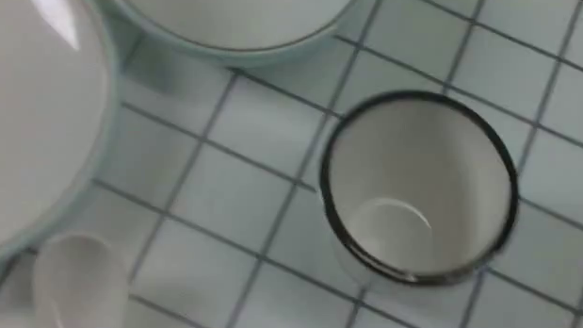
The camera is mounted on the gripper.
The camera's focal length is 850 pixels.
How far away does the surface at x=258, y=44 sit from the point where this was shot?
42.3 cm
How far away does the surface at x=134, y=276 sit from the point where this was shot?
38.1 cm
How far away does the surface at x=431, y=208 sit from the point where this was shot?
37.5 cm
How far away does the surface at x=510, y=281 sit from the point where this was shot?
38.4 cm
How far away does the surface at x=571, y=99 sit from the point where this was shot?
42.4 cm
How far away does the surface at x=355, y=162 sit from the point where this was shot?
34.6 cm
